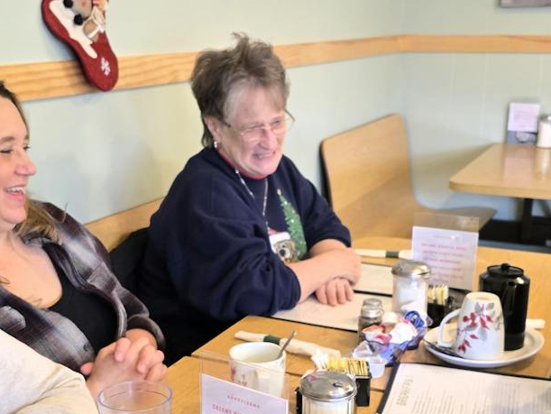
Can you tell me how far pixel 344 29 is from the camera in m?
3.88

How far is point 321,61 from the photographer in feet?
11.9

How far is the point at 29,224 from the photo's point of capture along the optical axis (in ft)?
5.70

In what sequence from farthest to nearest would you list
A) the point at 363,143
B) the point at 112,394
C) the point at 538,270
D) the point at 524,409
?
1. the point at 363,143
2. the point at 538,270
3. the point at 524,409
4. the point at 112,394

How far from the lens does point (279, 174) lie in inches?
96.1

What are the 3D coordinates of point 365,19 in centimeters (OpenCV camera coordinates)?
(44, -91, 411)

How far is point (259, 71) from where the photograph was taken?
7.05 feet

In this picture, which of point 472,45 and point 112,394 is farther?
point 472,45

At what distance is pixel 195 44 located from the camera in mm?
2780

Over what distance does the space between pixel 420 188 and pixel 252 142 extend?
2858mm

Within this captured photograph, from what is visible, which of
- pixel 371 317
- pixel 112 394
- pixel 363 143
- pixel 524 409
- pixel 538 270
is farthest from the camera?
pixel 363 143

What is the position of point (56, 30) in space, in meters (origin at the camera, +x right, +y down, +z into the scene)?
(-0.56, -0.45, 2.14)

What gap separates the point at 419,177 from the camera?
4816mm

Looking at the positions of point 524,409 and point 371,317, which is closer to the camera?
point 524,409

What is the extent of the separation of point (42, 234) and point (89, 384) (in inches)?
16.1

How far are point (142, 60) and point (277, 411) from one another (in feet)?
5.77

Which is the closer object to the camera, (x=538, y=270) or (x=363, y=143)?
(x=538, y=270)

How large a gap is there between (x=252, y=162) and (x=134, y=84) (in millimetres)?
518

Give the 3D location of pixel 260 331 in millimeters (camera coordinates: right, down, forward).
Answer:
(-32, 264, 1709)

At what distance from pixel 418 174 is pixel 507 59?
2.60 ft

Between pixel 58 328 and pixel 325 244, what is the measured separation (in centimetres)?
95

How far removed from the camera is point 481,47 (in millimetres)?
4507

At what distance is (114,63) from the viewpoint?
7.61ft
